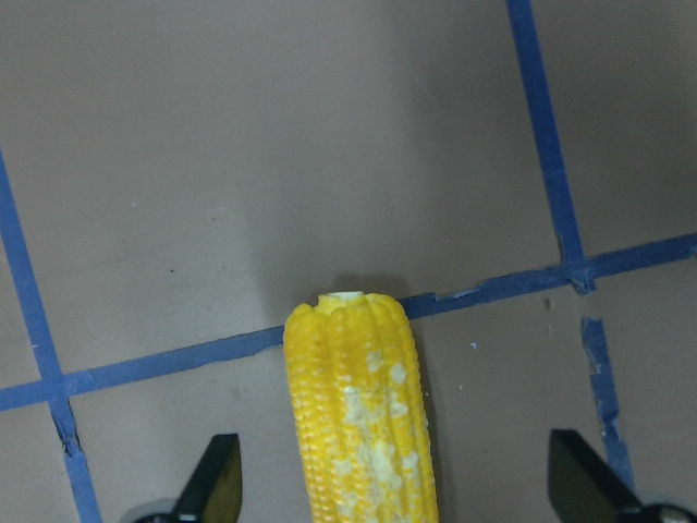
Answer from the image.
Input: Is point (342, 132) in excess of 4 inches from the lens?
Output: yes
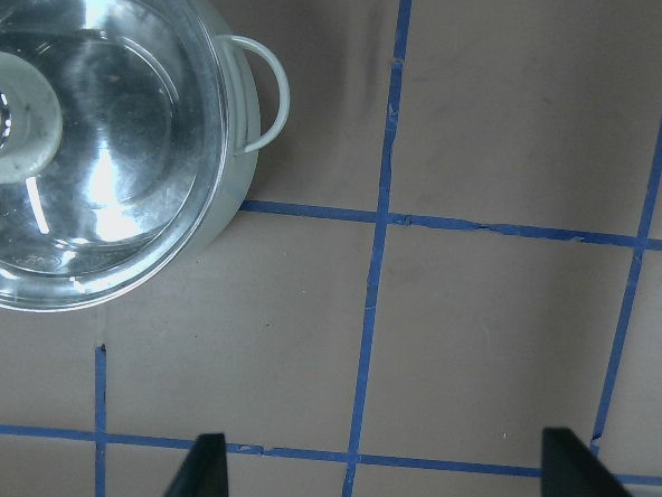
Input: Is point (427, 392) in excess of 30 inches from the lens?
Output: no
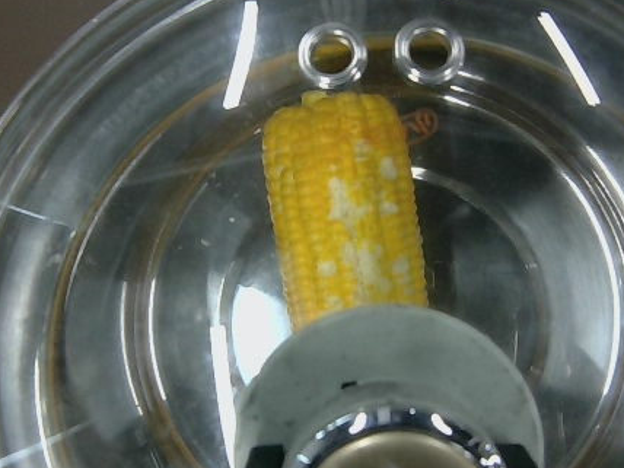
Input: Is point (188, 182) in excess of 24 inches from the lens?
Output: no
